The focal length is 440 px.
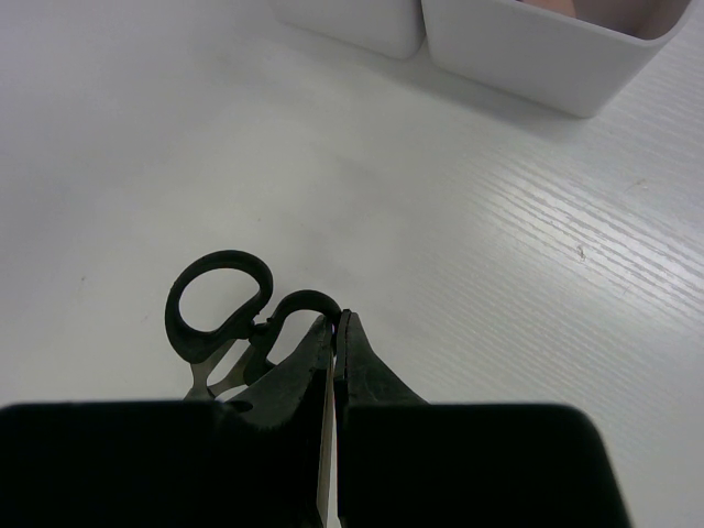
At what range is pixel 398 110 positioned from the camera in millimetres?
232

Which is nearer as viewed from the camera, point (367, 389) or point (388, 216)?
point (367, 389)

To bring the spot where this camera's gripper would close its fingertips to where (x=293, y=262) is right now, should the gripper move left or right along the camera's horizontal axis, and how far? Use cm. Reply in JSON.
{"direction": "left", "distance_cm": 2.9}

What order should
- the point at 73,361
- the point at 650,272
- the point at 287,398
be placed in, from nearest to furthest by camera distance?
the point at 287,398
the point at 650,272
the point at 73,361

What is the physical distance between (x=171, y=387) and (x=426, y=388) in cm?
15.1

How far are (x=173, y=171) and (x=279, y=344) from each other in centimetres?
12.5

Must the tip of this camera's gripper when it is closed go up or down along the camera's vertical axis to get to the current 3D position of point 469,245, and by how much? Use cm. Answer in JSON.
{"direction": "up", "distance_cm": 3.0}

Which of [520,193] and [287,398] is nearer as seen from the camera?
[287,398]

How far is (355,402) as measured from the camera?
76 millimetres

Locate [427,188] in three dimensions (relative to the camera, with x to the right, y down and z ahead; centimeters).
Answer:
(3.8, -4.1, 22.7)

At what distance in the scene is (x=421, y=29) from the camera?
8.30 inches

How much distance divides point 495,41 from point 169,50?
197 millimetres

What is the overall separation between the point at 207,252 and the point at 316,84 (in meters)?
0.115

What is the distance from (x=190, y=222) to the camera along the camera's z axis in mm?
259

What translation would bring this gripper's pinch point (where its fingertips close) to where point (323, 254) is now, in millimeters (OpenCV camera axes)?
(-11, -26, 90)

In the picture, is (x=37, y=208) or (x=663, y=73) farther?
(x=37, y=208)

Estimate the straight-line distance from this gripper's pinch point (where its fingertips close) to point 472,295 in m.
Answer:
0.097

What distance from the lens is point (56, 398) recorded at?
0.905 ft

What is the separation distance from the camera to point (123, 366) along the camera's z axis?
266mm

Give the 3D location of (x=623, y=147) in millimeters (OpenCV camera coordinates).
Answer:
(129, -57, 207)

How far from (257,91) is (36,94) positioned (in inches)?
6.40

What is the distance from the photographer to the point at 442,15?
0.591 feet

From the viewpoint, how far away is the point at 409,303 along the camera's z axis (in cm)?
22.8

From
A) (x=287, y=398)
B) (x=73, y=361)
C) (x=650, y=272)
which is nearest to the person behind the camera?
(x=287, y=398)

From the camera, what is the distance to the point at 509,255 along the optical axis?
21.7 centimetres

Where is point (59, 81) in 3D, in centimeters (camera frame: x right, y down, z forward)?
(-19.5, -12.3, 28.5)

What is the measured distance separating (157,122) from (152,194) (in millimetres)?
44
